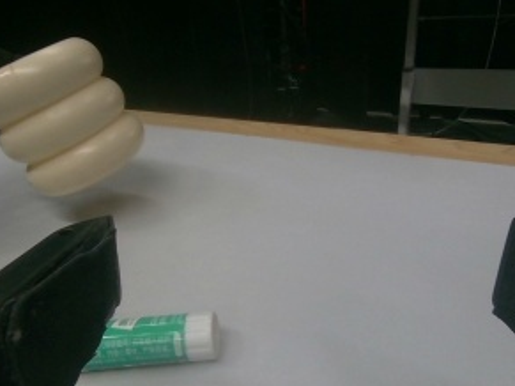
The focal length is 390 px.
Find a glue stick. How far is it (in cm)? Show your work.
Position in the image: (174, 339)
Endpoints: (148, 317), (152, 363)
Size in pixels = √((152 - 148)² + (363 - 317)²) = 46 px
Physical size ≈ 2.3 cm
Depth = focal length × physical size / size in pixels = 390 × 2.3 / 46 = 19.5 cm
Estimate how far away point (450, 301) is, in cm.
22.7
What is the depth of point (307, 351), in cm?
20.9
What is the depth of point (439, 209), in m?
0.307
